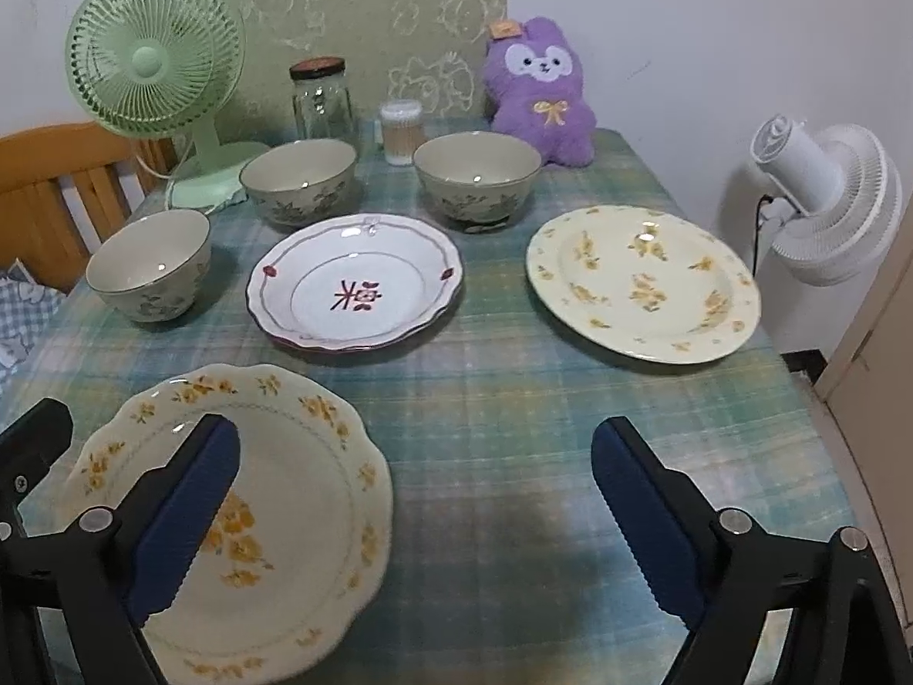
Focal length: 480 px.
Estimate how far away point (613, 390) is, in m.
0.310
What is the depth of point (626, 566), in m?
0.213
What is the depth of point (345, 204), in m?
0.531
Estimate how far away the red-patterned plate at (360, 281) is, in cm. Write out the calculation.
Real span ≈ 17.4 cm
Edge pixels: (247, 301), (461, 265)
Span in the image = √((461 − 247)² + (301 − 265)²) = 217 px
Depth = focal length × real span ÷ span in the image = 480 × 17.4 ÷ 217 = 38.5 cm
